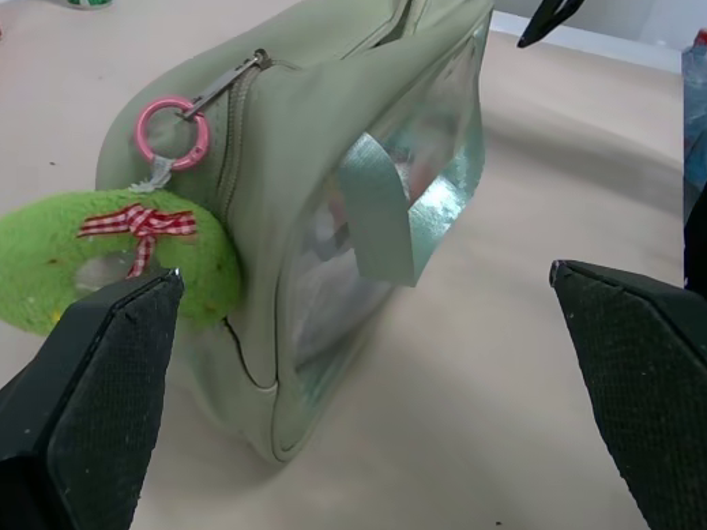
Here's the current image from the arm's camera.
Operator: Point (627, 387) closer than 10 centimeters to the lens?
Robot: yes
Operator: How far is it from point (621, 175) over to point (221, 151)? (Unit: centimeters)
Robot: approximately 39.4 centimeters
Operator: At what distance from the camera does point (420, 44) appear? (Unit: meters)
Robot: approximately 0.217 meters
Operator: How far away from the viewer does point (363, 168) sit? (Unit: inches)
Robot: approximately 7.0 inches
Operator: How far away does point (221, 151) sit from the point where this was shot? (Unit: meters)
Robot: approximately 0.172 meters
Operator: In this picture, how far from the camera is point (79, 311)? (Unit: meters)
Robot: approximately 0.075 meters
